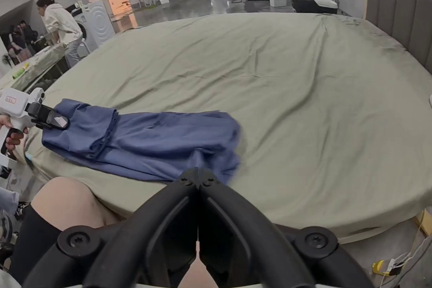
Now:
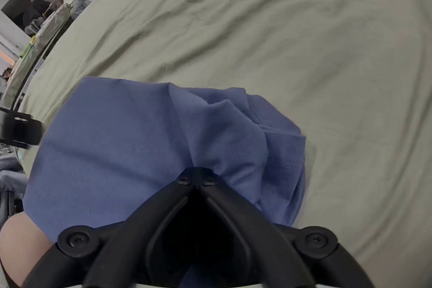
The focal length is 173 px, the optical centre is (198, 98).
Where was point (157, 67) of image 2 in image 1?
[164, 106]
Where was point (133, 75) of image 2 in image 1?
[151, 108]
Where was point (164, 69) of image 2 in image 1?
[168, 107]
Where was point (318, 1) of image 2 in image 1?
[240, 80]
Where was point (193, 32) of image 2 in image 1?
[181, 92]
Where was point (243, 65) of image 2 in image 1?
[202, 106]
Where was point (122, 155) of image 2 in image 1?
[154, 134]
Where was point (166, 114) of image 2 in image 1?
[174, 119]
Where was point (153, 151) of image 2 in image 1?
[168, 132]
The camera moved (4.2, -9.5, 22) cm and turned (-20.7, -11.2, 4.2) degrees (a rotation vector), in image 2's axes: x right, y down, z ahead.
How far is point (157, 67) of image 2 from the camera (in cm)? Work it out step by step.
Same point in image 1: (164, 106)
Lens distortion: small
Without the rotation = (164, 106) rotated by (20.7, 11.2, -4.2) degrees = (196, 43)
Parallax in x = 196 - 157 = 39 px
Pixels from centre = 196 - 198 = -2 px
Depth = (focal length · move right - pixels from centre · move ahead) / parallax = (173 · 4.2 - (-2) · 22) / 39 = (726.6 - (-44)) / 39 = 770.6 / 39 = 19.8 cm
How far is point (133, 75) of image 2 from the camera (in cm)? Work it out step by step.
Same point in image 1: (151, 108)
Lens distortion: small
Without the rotation = (151, 108) rotated by (20.7, 11.2, -4.2) degrees = (184, 47)
Parallax in x = 184 - 133 = 51 px
Pixels from centre = 184 - 198 = -14 px
Depth = (focal length · move right - pixels from centre · move ahead) / parallax = (173 · 4.2 - (-14) · 22) / 51 = (726.6 - (-308)) / 51 = 1034.6 / 51 = 20.3 cm
